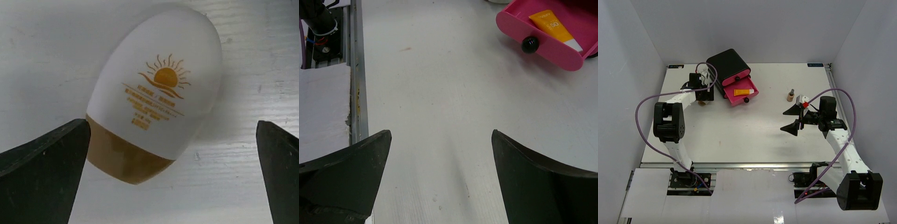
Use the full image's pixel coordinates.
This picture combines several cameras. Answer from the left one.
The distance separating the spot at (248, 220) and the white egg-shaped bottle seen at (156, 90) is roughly 10.9 cm.
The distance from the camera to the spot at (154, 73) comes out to 15.4 cm.
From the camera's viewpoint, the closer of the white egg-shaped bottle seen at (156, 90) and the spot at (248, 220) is the white egg-shaped bottle seen at (156, 90).
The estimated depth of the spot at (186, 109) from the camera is 16.0 cm.
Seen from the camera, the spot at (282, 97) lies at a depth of 17.4 cm.
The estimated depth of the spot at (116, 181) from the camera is 19.7 cm.
